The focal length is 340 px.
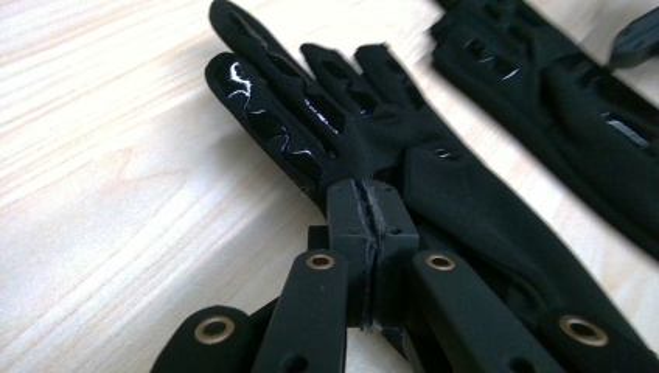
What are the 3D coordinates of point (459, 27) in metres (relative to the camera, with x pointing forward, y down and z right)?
(0.191, -0.091, 0.074)

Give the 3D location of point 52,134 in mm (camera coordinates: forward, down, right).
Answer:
(127, -20, -105)

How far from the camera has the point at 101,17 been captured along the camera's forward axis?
15.2 cm

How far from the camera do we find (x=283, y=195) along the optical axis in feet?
0.45

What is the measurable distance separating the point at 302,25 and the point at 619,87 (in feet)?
0.63

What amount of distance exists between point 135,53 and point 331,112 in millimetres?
94

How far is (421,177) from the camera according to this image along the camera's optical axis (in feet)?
0.43

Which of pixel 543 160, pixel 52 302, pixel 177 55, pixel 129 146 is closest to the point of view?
pixel 52 302

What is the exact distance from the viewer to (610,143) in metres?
0.17

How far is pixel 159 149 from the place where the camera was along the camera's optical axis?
0.13m

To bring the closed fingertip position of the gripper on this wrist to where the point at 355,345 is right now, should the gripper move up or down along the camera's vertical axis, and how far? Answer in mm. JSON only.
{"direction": "down", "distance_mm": 49}

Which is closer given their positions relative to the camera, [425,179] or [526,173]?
[425,179]

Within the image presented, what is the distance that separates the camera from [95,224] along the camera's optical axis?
0.12 meters

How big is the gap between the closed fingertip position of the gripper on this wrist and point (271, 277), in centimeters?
4.2

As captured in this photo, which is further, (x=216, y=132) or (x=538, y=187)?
(x=538, y=187)

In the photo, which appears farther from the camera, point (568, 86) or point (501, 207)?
point (568, 86)

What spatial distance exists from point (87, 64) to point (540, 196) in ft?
0.71

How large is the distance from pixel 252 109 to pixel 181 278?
6.4cm

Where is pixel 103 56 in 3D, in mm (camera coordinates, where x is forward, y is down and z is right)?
(144, -56, -98)

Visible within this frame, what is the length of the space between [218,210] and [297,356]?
0.299ft

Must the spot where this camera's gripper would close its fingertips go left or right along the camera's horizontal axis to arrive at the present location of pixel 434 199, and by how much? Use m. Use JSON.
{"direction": "right", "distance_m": 0.029}

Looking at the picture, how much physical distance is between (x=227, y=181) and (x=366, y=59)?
0.09m

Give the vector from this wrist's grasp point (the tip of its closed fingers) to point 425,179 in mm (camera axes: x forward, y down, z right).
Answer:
(17, -10, 27)

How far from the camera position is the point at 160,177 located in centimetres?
13.0

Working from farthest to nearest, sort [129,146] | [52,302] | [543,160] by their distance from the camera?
[543,160] > [129,146] > [52,302]

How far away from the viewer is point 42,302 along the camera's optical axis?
0.349 feet

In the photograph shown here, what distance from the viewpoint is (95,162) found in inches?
4.97
